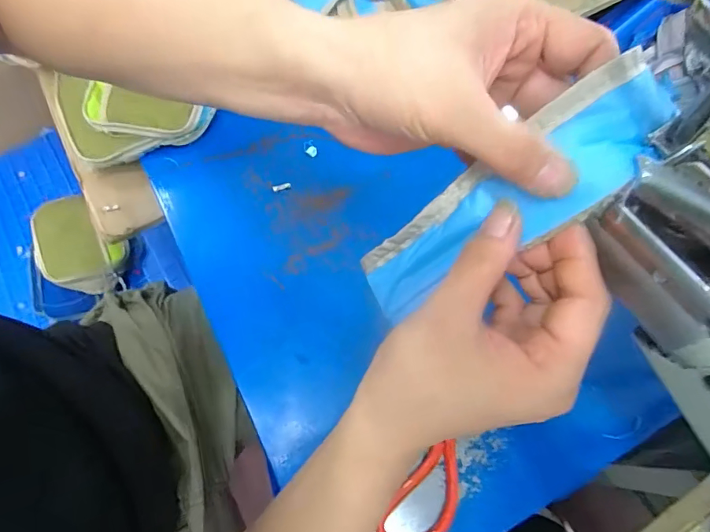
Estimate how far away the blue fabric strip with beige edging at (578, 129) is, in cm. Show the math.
Opposite edges: (377, 302), (664, 86)
True size ≈ 18.8 cm
Apparent size = √((664 - 377)² + (302 - 86)²) = 359 px
Focal length ≈ 440 px
Distance from the camera = focal length · true size / apparent size = 440 · 18.8 / 359 = 23.0 cm
